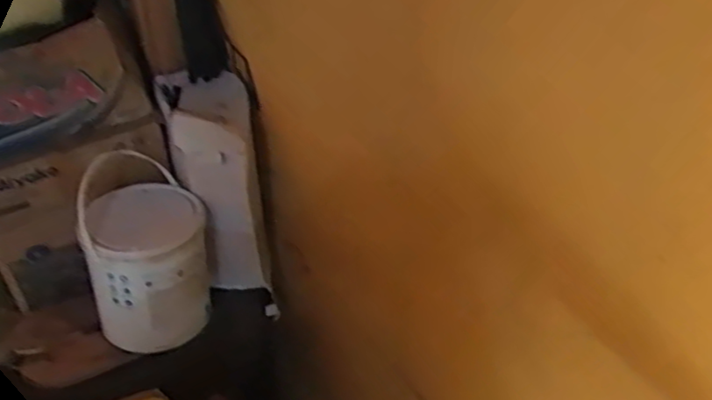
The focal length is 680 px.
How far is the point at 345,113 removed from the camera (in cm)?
102.2

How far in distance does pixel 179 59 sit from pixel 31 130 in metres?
0.269

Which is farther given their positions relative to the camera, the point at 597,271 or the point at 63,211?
the point at 63,211

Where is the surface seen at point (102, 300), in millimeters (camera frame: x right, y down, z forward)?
(-380, 150, 1013)

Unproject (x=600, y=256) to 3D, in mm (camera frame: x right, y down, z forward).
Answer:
(241, 56, 669)

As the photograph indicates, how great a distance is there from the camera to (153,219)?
1078mm

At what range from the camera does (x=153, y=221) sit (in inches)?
42.43

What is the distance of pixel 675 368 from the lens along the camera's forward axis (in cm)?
57.9

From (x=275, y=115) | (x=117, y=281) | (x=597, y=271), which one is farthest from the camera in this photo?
(x=275, y=115)

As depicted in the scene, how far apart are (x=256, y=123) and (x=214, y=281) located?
282mm

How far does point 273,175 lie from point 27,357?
0.475m

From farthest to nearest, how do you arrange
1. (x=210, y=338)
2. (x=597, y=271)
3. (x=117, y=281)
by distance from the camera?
(x=210, y=338), (x=117, y=281), (x=597, y=271)

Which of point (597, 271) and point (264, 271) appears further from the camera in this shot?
point (264, 271)

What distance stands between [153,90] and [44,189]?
0.221 metres

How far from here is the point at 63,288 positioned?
45.06 inches

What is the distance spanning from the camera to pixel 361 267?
1143 millimetres

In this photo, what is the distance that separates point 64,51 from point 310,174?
1.317ft

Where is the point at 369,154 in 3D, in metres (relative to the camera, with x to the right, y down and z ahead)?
(0.021, -0.070, 1.056)

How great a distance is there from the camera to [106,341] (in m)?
1.065

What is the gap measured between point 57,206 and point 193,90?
11.02 inches

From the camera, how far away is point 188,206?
1088 mm

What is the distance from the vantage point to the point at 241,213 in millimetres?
1082

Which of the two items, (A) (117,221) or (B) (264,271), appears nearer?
(A) (117,221)
